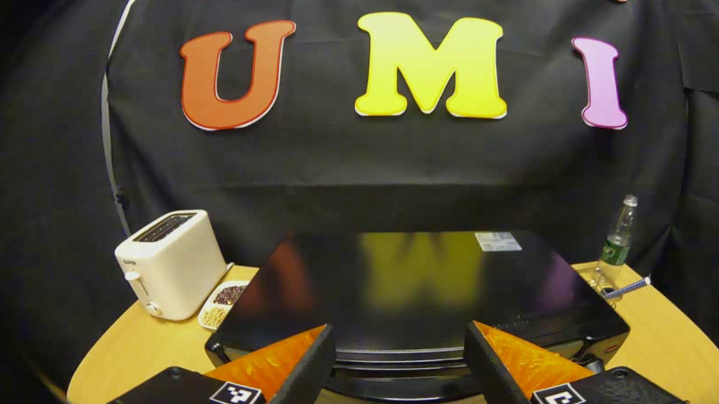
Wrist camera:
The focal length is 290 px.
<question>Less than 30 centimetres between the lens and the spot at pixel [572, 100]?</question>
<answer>No</answer>
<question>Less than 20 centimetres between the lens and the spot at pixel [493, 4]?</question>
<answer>No</answer>
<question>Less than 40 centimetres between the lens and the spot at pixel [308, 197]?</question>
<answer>No</answer>
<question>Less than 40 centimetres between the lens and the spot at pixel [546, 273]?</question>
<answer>Yes</answer>
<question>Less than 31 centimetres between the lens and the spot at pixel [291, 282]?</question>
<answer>Yes</answer>
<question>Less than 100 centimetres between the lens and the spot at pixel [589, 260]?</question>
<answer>Yes</answer>
